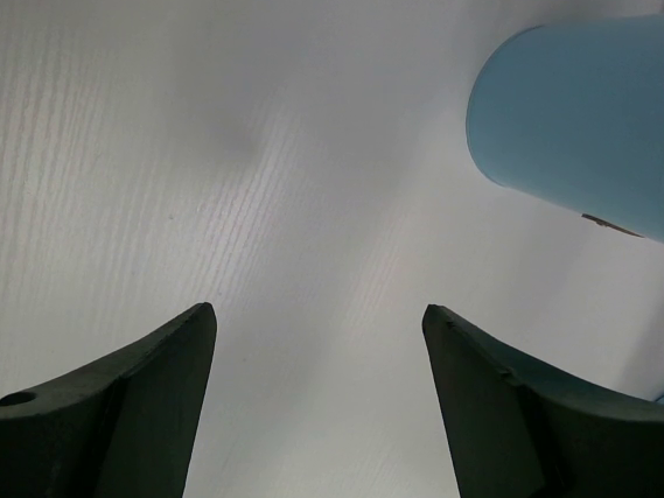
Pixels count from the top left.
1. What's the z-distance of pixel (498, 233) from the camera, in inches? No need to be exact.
13 inches.
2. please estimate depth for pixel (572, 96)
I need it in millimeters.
220 millimeters.
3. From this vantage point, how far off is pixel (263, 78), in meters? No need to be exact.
0.24 meters.
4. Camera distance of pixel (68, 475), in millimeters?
65 millimeters.
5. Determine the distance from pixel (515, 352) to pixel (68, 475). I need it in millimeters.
88 millimeters.
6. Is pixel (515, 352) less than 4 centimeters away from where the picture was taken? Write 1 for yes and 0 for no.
0
